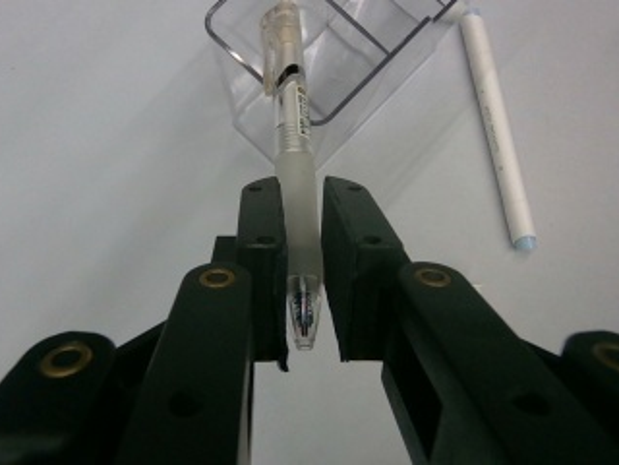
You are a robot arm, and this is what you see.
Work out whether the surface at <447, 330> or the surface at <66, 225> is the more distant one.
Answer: Measured from the camera, the farther of the surface at <447, 330> and the surface at <66, 225> is the surface at <66, 225>.
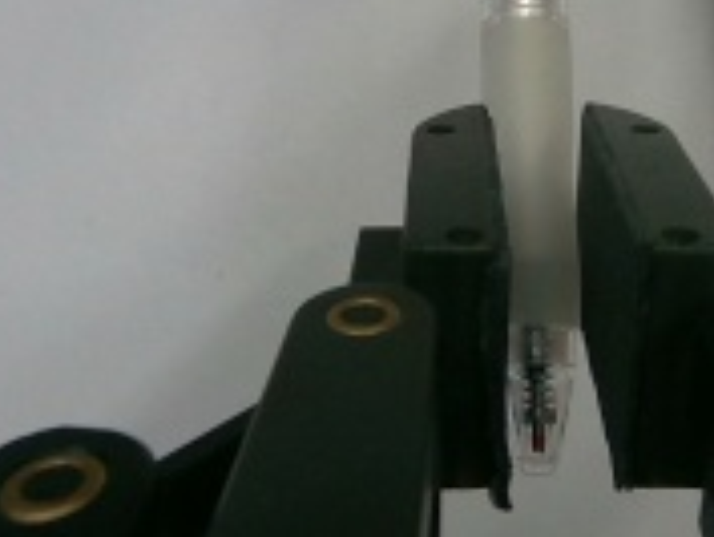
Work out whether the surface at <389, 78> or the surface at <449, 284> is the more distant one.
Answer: Measured from the camera, the farther of the surface at <389, 78> and the surface at <449, 284> is the surface at <389, 78>.
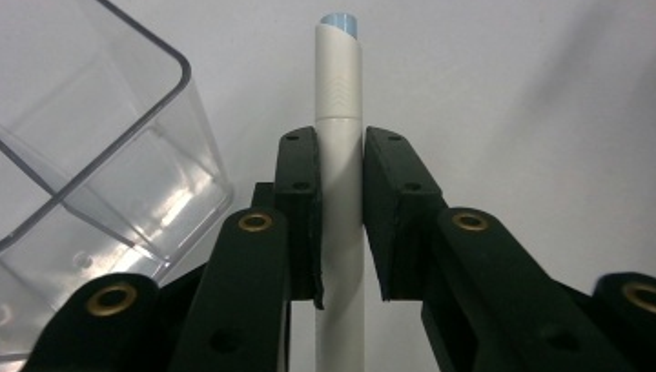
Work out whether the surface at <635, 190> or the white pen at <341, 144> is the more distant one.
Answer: Measured from the camera, the farther of the surface at <635, 190> and the white pen at <341, 144> is the surface at <635, 190>.
